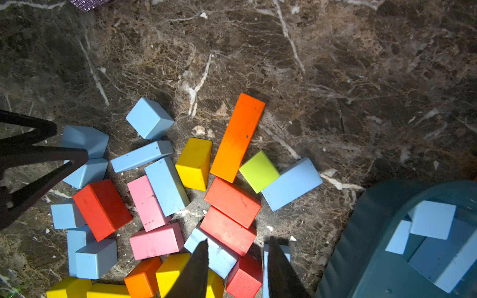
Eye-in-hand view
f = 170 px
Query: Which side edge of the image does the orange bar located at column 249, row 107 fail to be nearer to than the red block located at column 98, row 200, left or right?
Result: Left
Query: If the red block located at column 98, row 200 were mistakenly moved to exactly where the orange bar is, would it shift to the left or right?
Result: Right
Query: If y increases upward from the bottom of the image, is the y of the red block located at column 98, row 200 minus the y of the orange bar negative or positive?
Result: Negative
